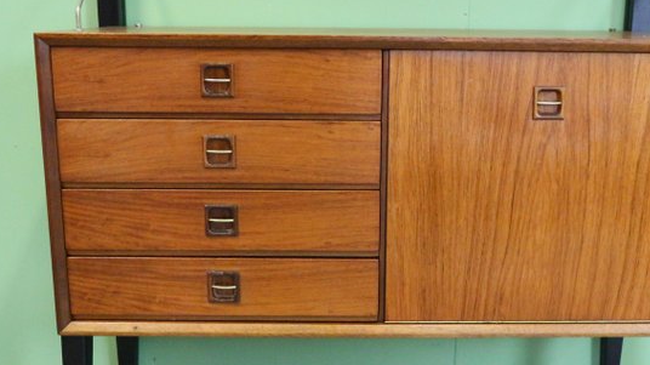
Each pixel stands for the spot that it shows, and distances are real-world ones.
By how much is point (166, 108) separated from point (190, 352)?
2.88 ft

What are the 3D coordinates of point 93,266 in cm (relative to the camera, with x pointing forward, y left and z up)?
(156, 48, -17)

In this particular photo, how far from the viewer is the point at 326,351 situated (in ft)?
6.79

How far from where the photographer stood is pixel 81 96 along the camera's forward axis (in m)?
1.48

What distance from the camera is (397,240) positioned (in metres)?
1.53

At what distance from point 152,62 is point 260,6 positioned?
52 cm

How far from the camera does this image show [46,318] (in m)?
2.10

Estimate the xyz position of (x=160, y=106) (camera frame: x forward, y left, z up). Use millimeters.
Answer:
(1479, 325, 151)

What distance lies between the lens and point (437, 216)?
59.5 inches

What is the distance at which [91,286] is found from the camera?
157 cm

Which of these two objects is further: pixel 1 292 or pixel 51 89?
pixel 1 292

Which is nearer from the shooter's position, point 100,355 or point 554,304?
point 554,304

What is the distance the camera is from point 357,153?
1489 millimetres

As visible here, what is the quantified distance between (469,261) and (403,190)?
0.68ft

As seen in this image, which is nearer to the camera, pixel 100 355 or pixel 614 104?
pixel 614 104

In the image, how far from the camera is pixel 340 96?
1.47 meters

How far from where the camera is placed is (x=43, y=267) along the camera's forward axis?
81.0 inches

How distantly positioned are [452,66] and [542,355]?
1007mm

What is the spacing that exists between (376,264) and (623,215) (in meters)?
0.52

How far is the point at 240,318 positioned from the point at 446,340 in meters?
0.71

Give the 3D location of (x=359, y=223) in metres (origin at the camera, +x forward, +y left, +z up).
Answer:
(1.52, -0.07, -0.09)
